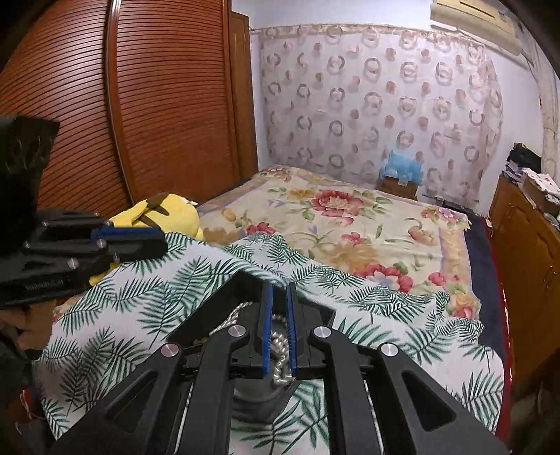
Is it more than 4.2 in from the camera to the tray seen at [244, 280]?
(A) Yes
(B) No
A

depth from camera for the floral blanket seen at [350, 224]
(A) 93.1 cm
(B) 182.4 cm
A

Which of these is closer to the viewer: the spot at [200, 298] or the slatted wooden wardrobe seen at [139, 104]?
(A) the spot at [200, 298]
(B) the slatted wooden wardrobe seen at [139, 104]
A

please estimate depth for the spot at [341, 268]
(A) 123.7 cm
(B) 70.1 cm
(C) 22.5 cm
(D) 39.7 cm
B

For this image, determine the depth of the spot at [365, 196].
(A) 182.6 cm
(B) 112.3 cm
B

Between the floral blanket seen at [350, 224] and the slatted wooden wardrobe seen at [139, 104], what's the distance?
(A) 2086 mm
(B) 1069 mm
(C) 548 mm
B

